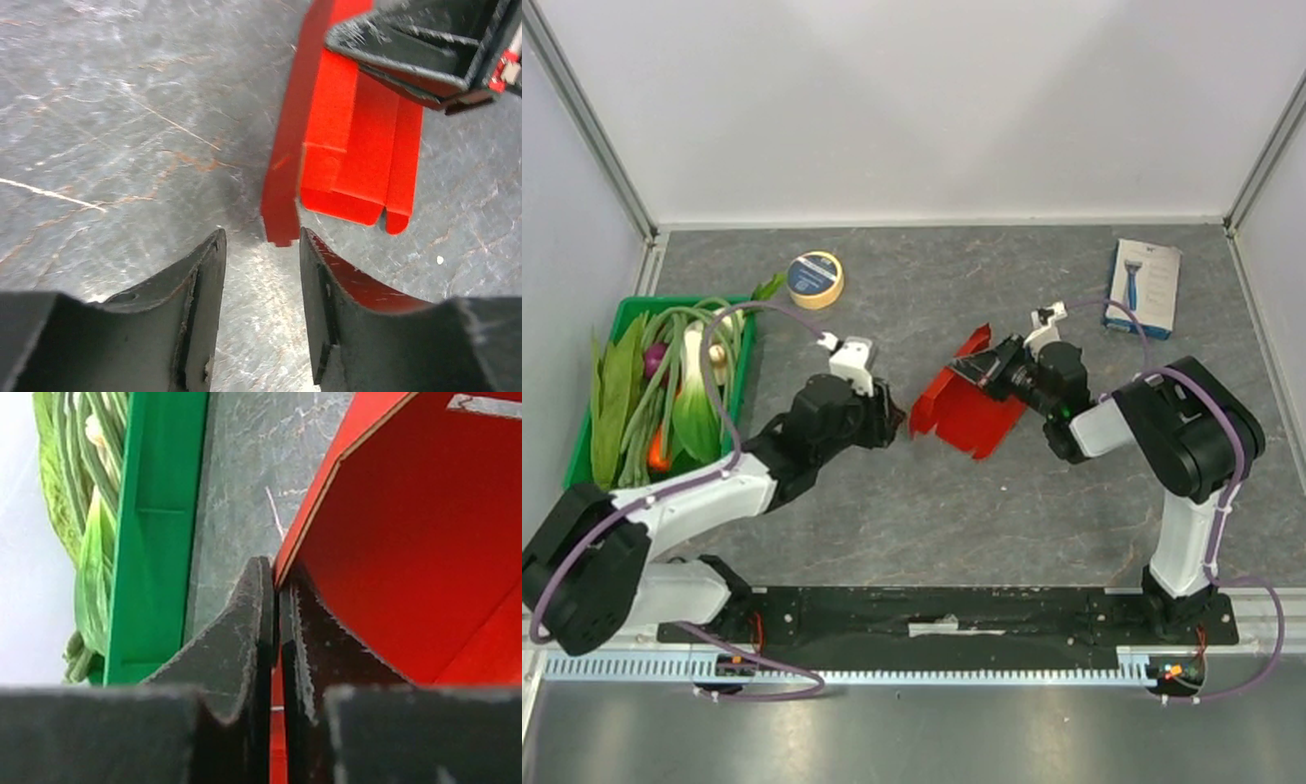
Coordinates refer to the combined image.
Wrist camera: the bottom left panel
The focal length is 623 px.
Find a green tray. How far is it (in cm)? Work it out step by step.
Pixel: (162, 467)
Opposite edges: (124, 472), (198, 480)
Apparent span = √((198 − 124)² + (480 − 472)²) = 74 px
Actual span ≈ 6.0 cm
Distance from the camera = focal length × actual span / apparent span = 623 × 6.0 / 74 = 50.5 cm
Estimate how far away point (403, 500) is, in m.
0.141
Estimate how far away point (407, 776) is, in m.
0.031
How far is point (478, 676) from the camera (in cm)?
18.5
